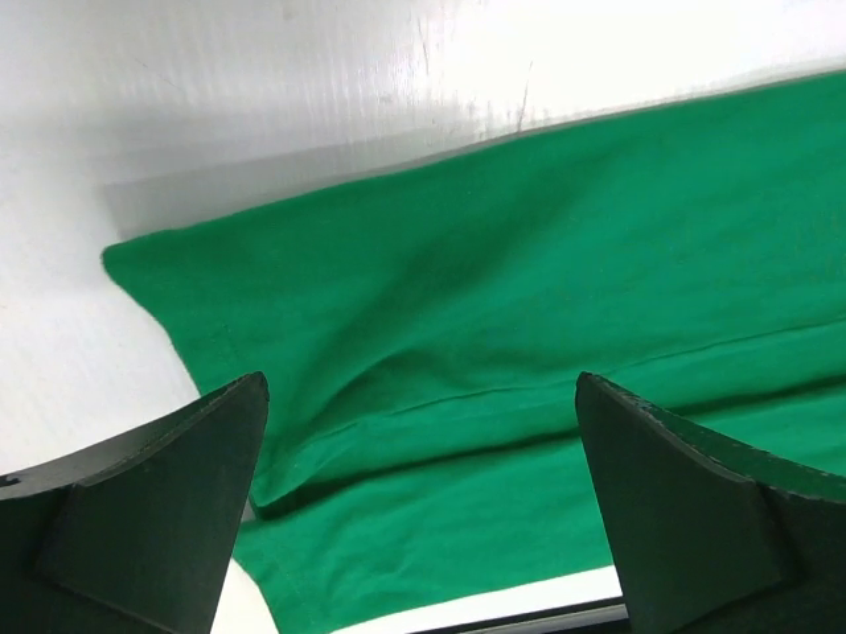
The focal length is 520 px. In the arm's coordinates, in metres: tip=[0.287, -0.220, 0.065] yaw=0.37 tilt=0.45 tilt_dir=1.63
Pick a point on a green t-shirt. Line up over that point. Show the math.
Green t-shirt: pixel (421, 311)
Going straight down, the gripper lands at: (396, 313)
Gap right in the picture ≈ 0.009 m
Gap up in the picture ≈ 0.001 m
Picture right, in the arm's axes = (cos(yaw), sin(yaw)) = (cos(0.37), sin(0.37)) = (0.932, 0.362)
Picture up, in the arm's axes = (-sin(yaw), cos(yaw)) = (-0.362, 0.932)
Move = gap right · picture right + gap up · picture up = 0.009 · (0.932, 0.362) + 0.001 · (-0.362, 0.932) = (0.008, 0.004) m
Target = tip + move = (0.287, -0.220) + (0.008, 0.004) = (0.295, -0.216) m
Distance to move = √(0.008² + 0.004²) = 0.009 m
Lined up already (within 0.02 m)? 0.009 < 0.02, so yes
